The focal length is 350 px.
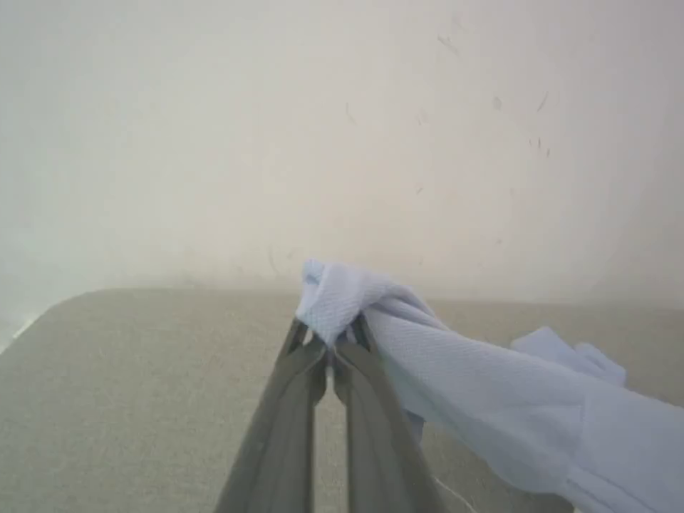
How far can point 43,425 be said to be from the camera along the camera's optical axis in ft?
1.00

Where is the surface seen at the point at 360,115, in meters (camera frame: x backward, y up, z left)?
(-0.478, 0.193, -0.025)

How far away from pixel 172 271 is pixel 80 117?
0.28 metres

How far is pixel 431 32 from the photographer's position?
423 millimetres

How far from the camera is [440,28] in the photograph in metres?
0.42

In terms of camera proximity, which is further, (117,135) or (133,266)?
(133,266)

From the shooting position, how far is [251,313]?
0.46 m

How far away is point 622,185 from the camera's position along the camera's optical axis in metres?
0.53

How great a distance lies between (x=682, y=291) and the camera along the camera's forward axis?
0.65 m

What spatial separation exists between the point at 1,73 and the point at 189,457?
1.822 feet

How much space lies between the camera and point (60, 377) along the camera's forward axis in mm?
355

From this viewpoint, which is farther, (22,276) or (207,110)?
(22,276)

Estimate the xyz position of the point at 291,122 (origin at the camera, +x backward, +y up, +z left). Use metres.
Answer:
(-0.484, 0.185, 0.071)

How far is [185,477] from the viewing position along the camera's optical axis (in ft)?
0.90

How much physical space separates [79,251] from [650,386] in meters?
0.84

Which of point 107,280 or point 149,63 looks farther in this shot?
point 107,280

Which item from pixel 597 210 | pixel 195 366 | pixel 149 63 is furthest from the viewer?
pixel 597 210

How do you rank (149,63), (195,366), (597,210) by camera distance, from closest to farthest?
(195,366), (149,63), (597,210)

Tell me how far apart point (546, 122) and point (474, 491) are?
1.517ft

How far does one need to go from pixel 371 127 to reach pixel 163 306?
1.226 ft

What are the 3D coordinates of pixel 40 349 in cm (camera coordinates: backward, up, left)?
(-39.0, -10.6, 34.3)

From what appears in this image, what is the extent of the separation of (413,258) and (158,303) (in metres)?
0.40

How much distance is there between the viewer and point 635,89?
0.46m
